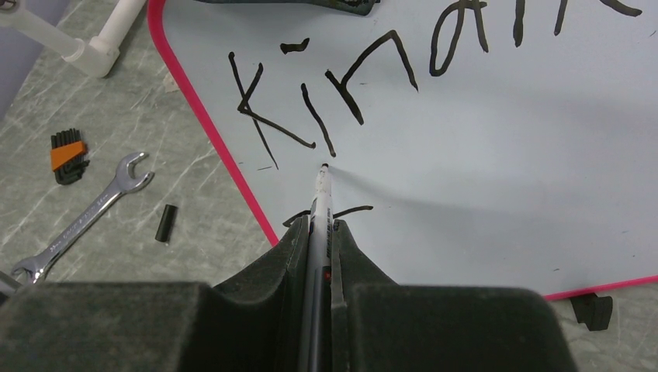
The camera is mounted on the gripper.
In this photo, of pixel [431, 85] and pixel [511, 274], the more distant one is pixel [511, 274].
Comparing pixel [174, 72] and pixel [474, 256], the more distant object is pixel [474, 256].
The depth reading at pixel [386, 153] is 7.3 in.
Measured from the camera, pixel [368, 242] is 8.9 in away.
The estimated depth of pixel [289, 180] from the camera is 7.6 in.
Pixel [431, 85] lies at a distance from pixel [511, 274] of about 6.4 in.
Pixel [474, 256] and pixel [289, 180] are 5.5 in apart.
